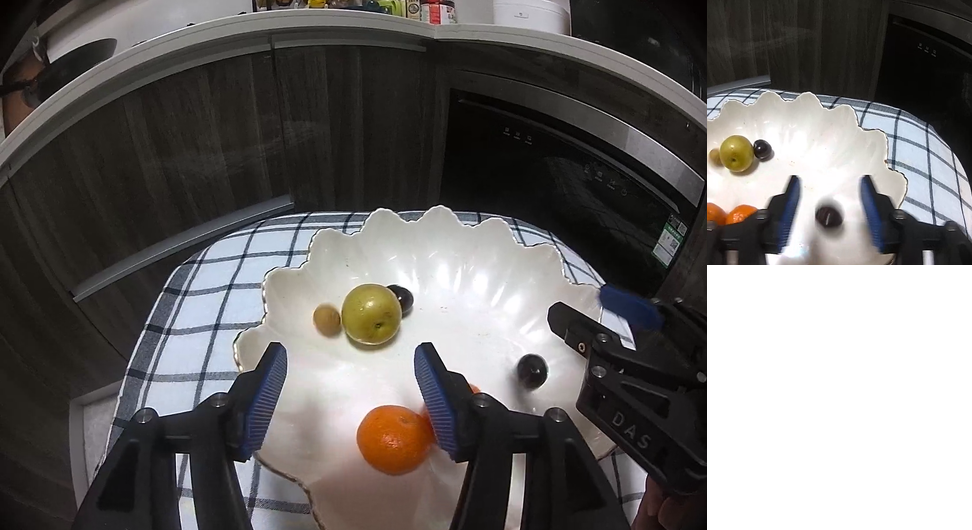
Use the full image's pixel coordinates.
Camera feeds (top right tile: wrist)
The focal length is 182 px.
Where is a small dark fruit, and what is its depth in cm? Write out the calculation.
Pixel: (762, 149)
Opposite edges: (762, 139), (762, 160)
Span in the image = 160 - 139 = 21 px
Physical span ~ 2.9 cm
Depth = focal length * physical span / span in the image = 182 * 2.9 / 21 = 25.1 cm
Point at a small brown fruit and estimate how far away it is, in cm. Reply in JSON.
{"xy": [714, 156], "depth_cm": 21.9}
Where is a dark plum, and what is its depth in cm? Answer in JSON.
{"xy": [829, 217], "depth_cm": 18.2}
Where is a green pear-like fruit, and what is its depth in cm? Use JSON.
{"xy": [736, 152], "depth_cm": 20.3}
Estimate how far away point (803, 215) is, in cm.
19.0
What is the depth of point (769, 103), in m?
0.26
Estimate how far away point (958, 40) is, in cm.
30.0
